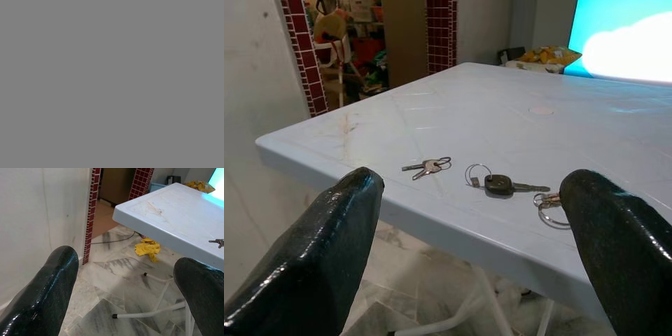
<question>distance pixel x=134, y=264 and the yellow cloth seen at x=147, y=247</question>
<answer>10.5 inches.</answer>
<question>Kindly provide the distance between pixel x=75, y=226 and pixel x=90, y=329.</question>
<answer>24.6 inches.</answer>
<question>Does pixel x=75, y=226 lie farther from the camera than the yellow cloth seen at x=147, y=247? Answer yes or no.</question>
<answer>No.</answer>
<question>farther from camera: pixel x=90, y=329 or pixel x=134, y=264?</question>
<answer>Pixel x=134, y=264.</answer>
